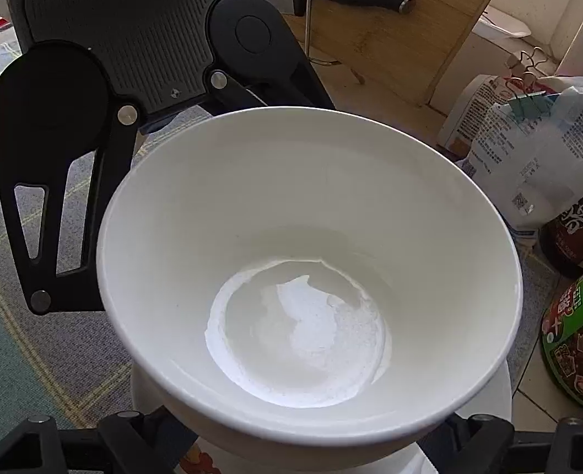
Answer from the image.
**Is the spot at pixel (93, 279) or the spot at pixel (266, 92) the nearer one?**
spot at pixel (93, 279)

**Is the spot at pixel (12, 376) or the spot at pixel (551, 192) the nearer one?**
spot at pixel (12, 376)

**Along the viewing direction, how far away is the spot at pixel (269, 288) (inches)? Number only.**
5.3

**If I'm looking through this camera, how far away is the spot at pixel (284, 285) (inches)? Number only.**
5.3

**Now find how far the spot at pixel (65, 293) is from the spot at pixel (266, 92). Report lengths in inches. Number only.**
4.4

